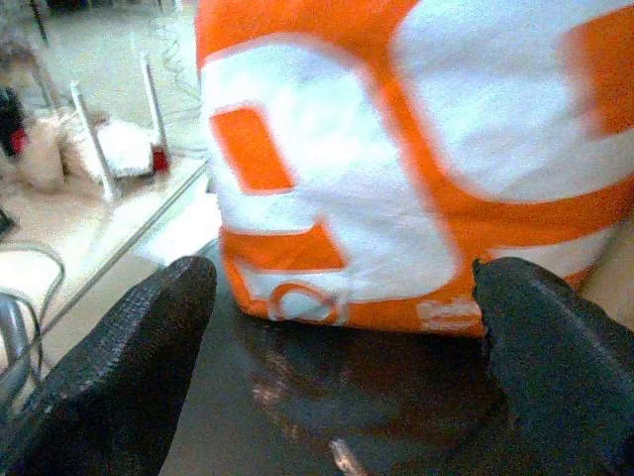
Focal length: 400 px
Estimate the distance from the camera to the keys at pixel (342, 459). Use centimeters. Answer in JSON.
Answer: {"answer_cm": 28.3}
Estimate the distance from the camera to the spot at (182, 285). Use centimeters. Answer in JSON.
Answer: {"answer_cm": 8.2}
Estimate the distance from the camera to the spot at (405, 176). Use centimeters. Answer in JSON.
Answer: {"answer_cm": 21.3}
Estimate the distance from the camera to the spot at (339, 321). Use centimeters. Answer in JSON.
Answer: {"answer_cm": 30.7}
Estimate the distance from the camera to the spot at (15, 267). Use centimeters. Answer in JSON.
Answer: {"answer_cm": 84.2}
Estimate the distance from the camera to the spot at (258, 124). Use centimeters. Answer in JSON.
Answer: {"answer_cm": 22.1}
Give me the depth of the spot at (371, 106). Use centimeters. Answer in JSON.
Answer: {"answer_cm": 19.5}
